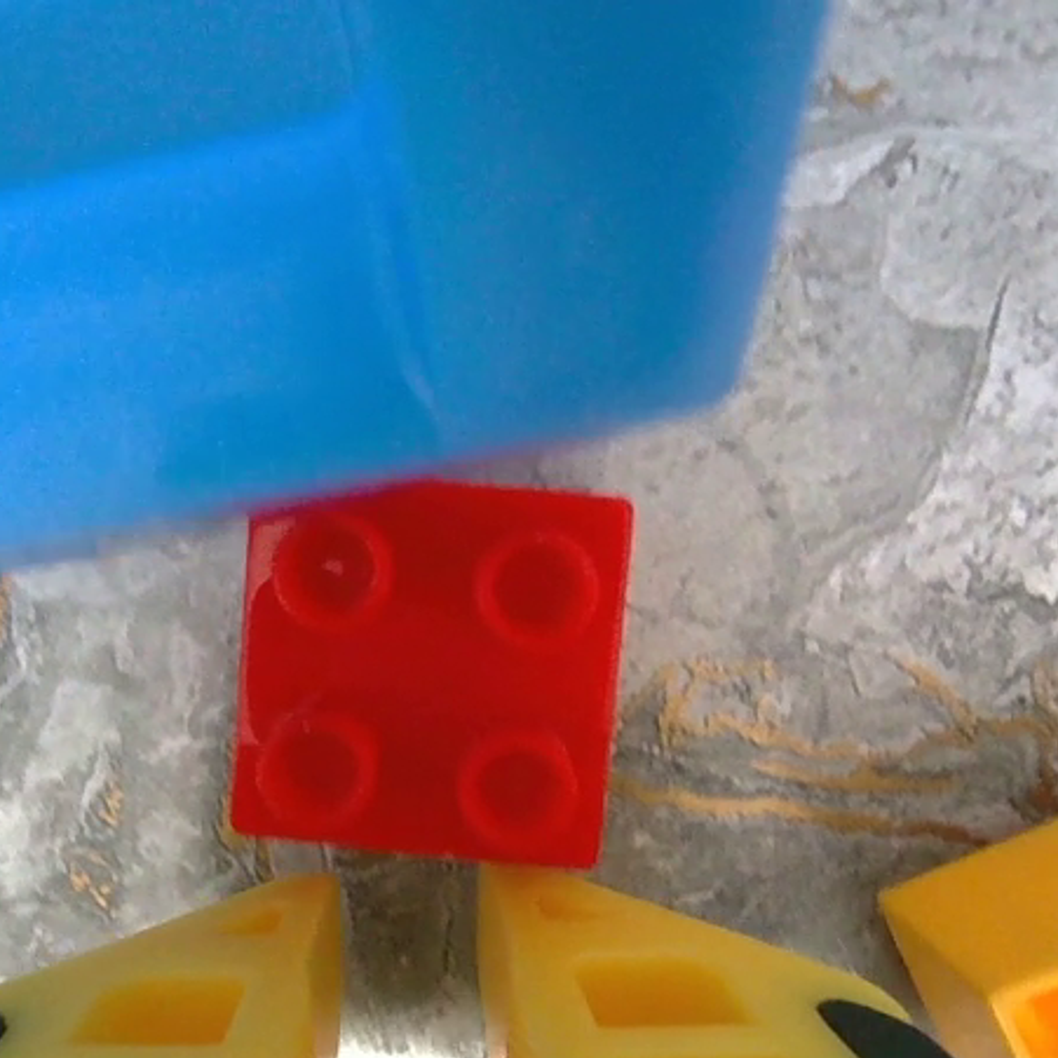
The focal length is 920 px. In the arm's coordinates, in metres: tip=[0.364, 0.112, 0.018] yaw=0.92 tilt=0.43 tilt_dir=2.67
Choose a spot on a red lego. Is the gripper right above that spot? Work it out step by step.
Red lego: pixel (430, 655)
Spot straight below the gripper: (412, 898)
Error right in the image ~ 0.004 m
Error up in the image ~ 0.028 m
Image right, in the arm's axes = (cos(yaw), sin(yaw)) = (cos(0.92), sin(0.92)) = (0.606, 0.796)
Image up, in the arm's axes = (-sin(yaw), cos(yaw)) = (-0.796, 0.606)
Move = error right * image right + error up * image up = 0.004 * (0.606, 0.796) + 0.028 * (-0.796, 0.606) = (-0.020, 0.020) m
New position = tip + move = (0.364, 0.112) + (-0.020, 0.020) = (0.344, 0.132) m
Distance to move = sqrt((-0.020)**2 + 0.020**2) = 0.028 m
Lined up (within 0.02 m)? 0.028 >= 0.02, so no
